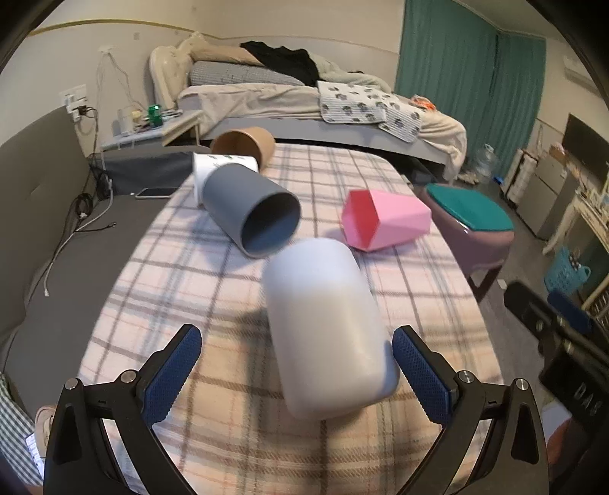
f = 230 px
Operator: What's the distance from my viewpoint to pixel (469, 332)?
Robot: 17.9 centimetres
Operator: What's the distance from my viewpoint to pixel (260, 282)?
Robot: 21.3 centimetres
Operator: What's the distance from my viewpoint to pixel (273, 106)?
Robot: 116.9 centimetres
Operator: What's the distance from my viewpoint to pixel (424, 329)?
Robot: 18.4 centimetres
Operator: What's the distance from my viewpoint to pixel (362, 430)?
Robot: 12.5 centimetres
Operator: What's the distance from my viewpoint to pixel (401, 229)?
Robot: 22.4 centimetres
